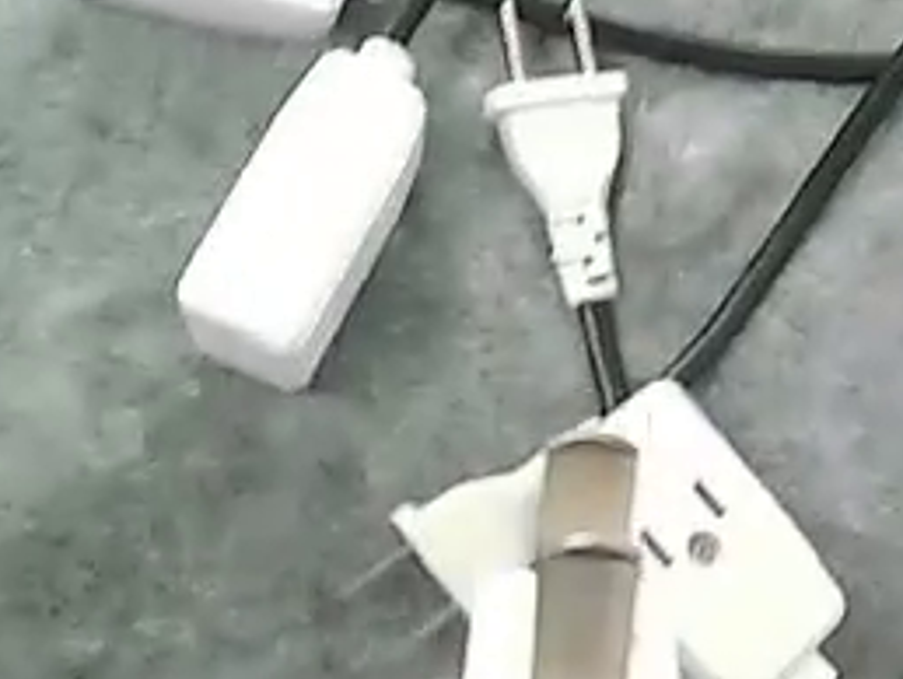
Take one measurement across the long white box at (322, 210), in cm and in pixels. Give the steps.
Physical size ≈ 2.3 cm
Endpoints: (247, 169), (381, 244)
Size in the image = sqrt((381 - 247)^2 + (244 - 169)^2) = 154 px
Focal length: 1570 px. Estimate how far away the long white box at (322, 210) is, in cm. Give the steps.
Depth = focal length * physical size / size in the image = 1570 * 2.3 / 154 = 23.4 cm
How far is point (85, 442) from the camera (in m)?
0.257
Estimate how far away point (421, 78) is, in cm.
27.6
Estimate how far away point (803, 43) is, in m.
0.290
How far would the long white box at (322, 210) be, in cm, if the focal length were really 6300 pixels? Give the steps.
Depth = focal length * physical size / size in the image = 6300 * 2.3 / 154 = 94.1 cm
